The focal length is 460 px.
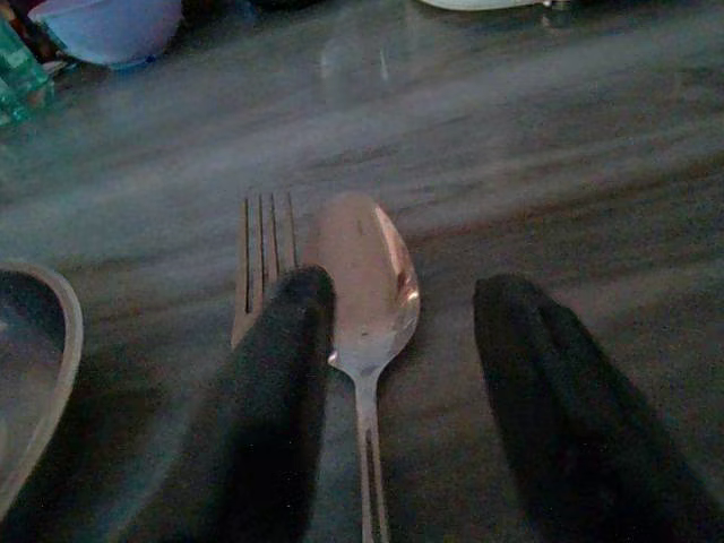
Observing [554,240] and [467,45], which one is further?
[467,45]

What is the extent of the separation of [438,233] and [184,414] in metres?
0.101

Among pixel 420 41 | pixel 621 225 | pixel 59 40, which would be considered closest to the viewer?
pixel 621 225

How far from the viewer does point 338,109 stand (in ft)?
0.847

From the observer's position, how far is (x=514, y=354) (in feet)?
0.257

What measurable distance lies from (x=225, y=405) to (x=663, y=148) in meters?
0.183

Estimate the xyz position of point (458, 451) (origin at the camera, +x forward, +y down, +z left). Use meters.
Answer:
(0.107, 0.044, -0.023)

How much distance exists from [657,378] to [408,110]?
17.4 centimetres

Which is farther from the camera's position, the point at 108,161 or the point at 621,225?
the point at 108,161

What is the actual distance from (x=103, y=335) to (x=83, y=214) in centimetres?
10.5

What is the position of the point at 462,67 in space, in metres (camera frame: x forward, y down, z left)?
(0.260, -0.114, -0.059)

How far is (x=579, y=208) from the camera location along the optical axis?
157 mm

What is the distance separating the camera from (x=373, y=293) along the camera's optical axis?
138mm

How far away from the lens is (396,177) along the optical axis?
0.196 metres

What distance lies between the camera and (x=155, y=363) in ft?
0.486

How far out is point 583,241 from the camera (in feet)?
0.479

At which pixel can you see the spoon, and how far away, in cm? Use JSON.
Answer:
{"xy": [360, 273], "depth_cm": 14.7}

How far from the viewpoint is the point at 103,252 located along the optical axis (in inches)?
8.04
